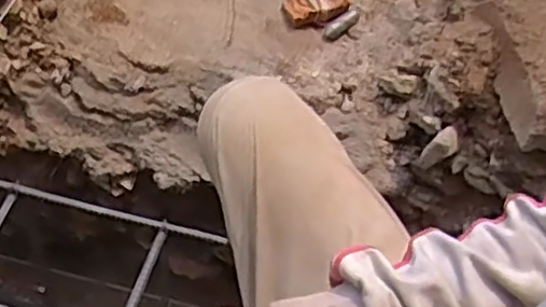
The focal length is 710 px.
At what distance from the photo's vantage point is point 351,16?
1.190m

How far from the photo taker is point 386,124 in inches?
45.17

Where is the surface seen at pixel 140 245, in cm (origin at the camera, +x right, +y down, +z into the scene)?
(-25.5, 17.4, 137.4)

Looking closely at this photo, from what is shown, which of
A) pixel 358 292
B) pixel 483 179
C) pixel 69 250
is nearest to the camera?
pixel 358 292

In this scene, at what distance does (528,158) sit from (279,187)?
0.562 meters

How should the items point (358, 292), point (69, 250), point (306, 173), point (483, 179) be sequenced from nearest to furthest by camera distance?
point (358, 292), point (306, 173), point (483, 179), point (69, 250)

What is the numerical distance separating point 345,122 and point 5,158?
58.7 cm

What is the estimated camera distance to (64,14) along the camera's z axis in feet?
3.771

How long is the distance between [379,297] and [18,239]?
1078mm

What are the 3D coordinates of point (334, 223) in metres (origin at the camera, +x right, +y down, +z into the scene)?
(0.048, 0.055, 0.583)

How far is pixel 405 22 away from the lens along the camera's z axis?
1.169m

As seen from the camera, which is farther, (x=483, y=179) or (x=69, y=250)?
(x=69, y=250)

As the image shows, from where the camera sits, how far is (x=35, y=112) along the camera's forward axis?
1163 mm

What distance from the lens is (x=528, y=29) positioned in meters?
1.004

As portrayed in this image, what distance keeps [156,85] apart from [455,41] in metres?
0.466

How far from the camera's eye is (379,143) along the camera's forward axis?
1.149m

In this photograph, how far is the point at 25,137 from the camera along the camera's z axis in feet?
3.861

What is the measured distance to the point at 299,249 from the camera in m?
0.603

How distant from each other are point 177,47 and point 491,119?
0.491 m

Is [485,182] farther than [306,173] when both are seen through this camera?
Yes

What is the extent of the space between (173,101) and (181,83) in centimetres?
3.2

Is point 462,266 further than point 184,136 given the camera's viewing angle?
No

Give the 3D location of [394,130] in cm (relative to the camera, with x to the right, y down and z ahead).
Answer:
(19.2, -3.8, 114.8)
